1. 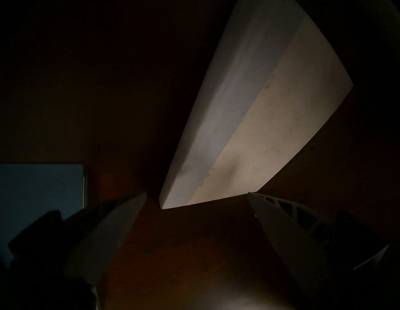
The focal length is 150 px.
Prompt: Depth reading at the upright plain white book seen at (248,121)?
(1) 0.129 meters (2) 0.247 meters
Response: (1) 0.129 meters

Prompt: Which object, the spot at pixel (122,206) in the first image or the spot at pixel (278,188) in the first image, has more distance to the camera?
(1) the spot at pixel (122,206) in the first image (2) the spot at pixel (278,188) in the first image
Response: (2) the spot at pixel (278,188) in the first image

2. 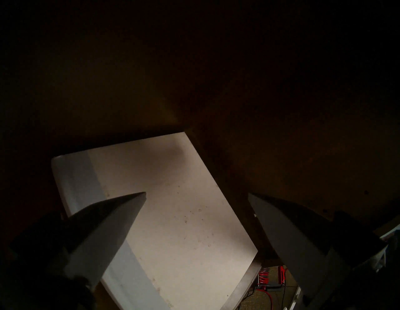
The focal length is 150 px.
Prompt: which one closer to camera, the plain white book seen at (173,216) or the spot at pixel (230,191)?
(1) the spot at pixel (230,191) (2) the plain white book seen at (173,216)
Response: (2) the plain white book seen at (173,216)

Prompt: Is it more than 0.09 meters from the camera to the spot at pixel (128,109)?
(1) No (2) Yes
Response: (2) Yes

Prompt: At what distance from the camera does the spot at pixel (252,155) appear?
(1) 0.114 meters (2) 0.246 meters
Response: (2) 0.246 meters

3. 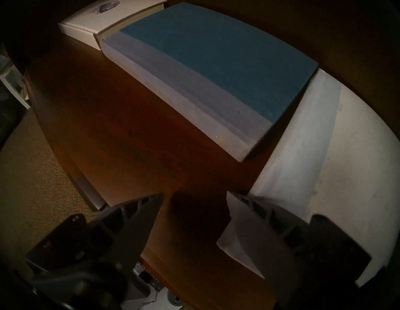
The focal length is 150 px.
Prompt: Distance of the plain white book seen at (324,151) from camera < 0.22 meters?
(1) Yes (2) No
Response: (1) Yes

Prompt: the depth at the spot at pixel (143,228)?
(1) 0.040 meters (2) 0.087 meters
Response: (2) 0.087 meters

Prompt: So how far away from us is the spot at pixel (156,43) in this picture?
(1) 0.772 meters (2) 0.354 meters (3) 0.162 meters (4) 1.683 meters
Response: (3) 0.162 meters

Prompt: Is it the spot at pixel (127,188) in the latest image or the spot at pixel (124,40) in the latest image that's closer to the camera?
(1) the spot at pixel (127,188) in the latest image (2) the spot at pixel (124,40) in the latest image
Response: (1) the spot at pixel (127,188) in the latest image

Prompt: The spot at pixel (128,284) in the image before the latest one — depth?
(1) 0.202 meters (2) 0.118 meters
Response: (2) 0.118 meters

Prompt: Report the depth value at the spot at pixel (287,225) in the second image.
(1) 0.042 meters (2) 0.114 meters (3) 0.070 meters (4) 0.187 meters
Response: (3) 0.070 meters

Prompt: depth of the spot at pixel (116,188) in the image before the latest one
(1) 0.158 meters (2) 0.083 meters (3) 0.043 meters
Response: (1) 0.158 meters

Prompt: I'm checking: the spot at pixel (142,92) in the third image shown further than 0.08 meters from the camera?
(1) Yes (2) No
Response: (1) Yes

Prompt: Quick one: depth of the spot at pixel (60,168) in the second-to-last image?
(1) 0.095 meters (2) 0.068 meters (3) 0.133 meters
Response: (3) 0.133 meters

